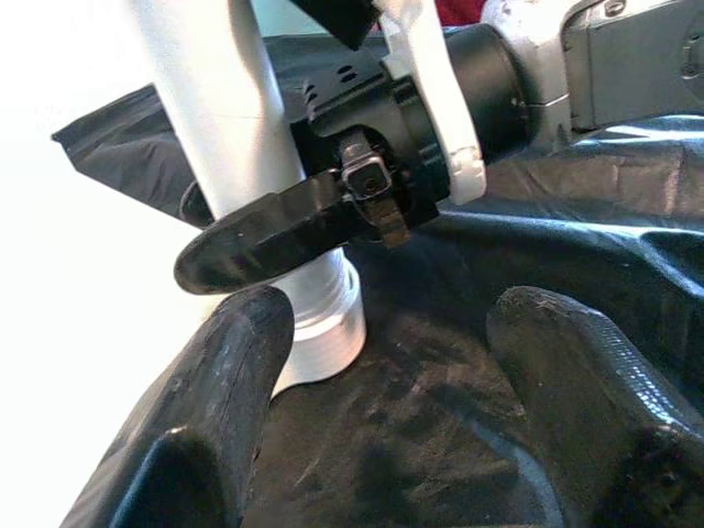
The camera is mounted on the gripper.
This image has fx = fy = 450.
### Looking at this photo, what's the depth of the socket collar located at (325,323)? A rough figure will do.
Roughly 20 centimeters.

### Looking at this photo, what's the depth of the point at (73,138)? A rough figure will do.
Roughly 48 centimeters.

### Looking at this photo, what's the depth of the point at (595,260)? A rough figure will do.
Roughly 23 centimeters.

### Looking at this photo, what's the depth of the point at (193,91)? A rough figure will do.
Roughly 14 centimeters.

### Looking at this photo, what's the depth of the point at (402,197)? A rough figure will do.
Roughly 14 centimeters.

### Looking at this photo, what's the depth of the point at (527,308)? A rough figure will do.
Roughly 9 centimeters.

